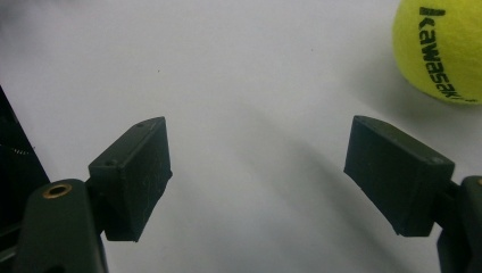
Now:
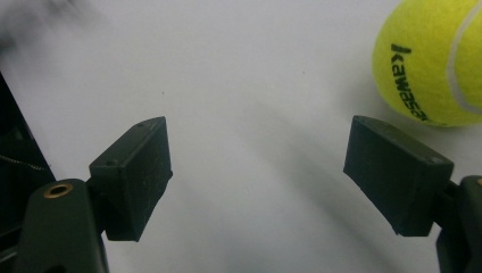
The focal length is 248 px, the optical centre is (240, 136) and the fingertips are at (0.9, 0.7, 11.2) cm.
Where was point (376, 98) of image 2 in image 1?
[393, 75]
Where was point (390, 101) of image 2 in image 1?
[411, 76]
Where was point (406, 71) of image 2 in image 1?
[437, 37]
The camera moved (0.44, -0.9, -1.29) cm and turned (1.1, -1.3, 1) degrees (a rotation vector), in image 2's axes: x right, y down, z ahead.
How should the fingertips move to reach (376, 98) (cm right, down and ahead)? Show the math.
In image 1: (393, 75)
Lens distortion: small
Corrected for the turn = (393, 75) rotated by (-1.1, 1.3, -1) degrees = (399, 76)
Parallax in x = 399 - 376 = 23 px
Pixels from centre = 399 - 240 = 159 px
Depth = (focal length * move right - pixels from centre * move ahead) / parallax = (248 * 0.44 - 159 * (-1.29)) / 23 = (109.12 - (-205.11)) / 23 = 314.23 / 23 = 13.7 cm
Right of the camera = (x - centre x) * depth / focal length = (376 - 240) * 13.7 / 248 = 7.5 cm
Down from the camera = (y - centre y) * depth / focal length = (98 - 136) * 13.7 / 248 = -2.1 cm
From the fingertips = (right, down, depth) - fingertips = (7.5, -2.1, 13.7) - (0.9, 0.7, 11.2) = (6.6, -2.8, 2.5) cm
Between the fingers? no
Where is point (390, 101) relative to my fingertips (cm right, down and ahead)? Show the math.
In image 1: (411, 76)
Lens distortion: small
Corrected for the turn = (411, 76) rotated by (-1.1, 1.3, -1) degrees = (418, 77)
Parallax in x = 418 - 390 = 28 px
Pixels from centre = 418 - 240 = 178 px
Depth = (focal length * move right - pixels from centre * move ahead) / parallax = (248 * 0.44 - 178 * (-1.29)) / 28 = (109.12 - (-229.62)) / 28 = 338.74 / 28 = 12.1 cm
Right of the camera = (x - centre x) * depth / focal length = (390 - 240) * 12.1 / 248 = 7.3 cm
Down from the camera = (y - centre y) * depth / focal length = (101 - 136) * 12.1 / 248 = -1.7 cm
From the fingertips = (right, down, depth) - fingertips = (7.3, -1.7, 12.1) - (0.9, 0.7, 11.2) = (6.4, -2.4, 0.9) cm
Between the fingers? no
